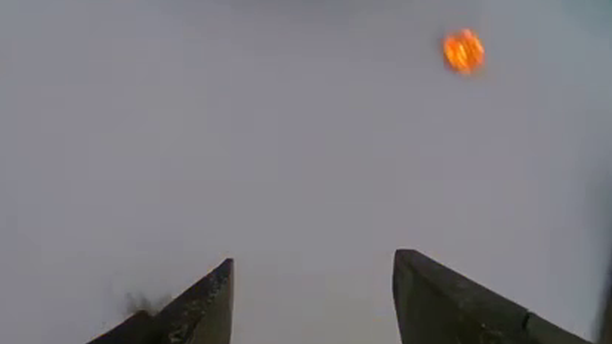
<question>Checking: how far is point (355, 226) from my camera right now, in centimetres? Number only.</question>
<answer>24.8</answer>
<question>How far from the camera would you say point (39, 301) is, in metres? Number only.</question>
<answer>0.178</answer>
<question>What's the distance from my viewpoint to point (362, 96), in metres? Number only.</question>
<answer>0.270</answer>
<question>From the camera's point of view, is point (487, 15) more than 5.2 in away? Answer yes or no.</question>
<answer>yes</answer>
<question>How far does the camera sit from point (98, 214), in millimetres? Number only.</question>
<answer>196</answer>
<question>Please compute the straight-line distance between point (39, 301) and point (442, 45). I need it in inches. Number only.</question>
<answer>10.3</answer>
